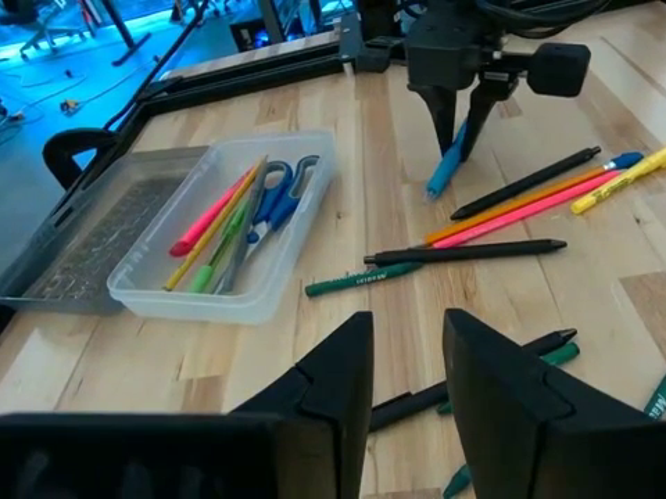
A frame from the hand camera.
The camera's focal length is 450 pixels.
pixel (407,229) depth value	36.2 cm.
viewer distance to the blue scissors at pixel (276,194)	42.0 cm.
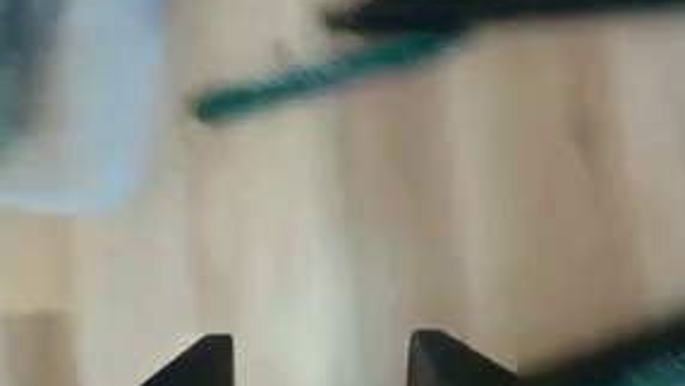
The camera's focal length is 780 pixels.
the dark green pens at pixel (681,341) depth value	20.6 cm.
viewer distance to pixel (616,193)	22.0 cm.
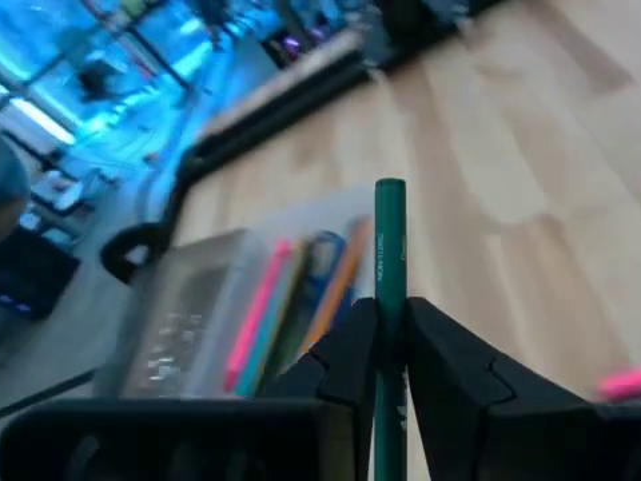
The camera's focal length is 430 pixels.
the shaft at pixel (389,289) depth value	9.7 cm.
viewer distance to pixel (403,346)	9.6 cm.
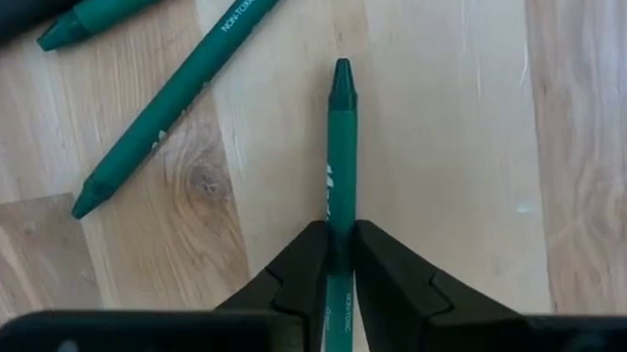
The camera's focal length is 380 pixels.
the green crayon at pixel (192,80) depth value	9.4 cm.
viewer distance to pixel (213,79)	9.7 cm.
